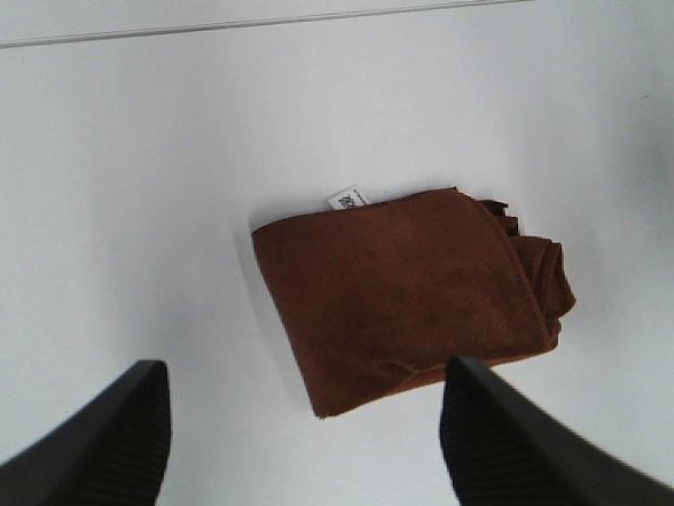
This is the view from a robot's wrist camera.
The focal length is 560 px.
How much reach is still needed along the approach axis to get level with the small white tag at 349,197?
about 25.1 centimetres
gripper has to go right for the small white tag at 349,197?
yes
